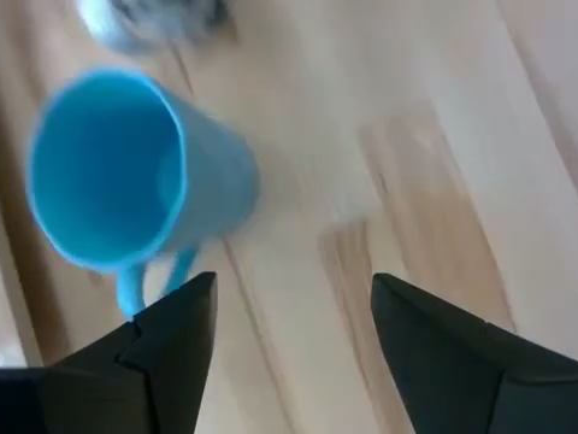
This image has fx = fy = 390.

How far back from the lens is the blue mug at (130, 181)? 227 mm from the camera.
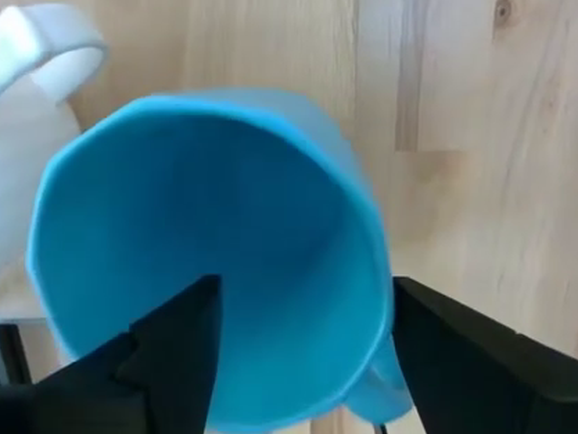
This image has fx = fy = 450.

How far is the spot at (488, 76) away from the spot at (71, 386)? Straight line: 234 mm.
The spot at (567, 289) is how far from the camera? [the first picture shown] Approximately 200 mm.
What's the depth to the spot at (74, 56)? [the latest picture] The camera is 156 mm from the spot at (74, 56).
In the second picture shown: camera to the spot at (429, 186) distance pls Close to 248 mm.
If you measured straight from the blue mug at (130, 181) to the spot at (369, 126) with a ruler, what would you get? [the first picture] Somewhere around 143 mm.
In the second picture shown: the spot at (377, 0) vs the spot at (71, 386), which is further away The spot at (377, 0) is more distant.
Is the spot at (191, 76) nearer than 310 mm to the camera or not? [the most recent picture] yes
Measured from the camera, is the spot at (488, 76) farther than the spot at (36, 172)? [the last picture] yes
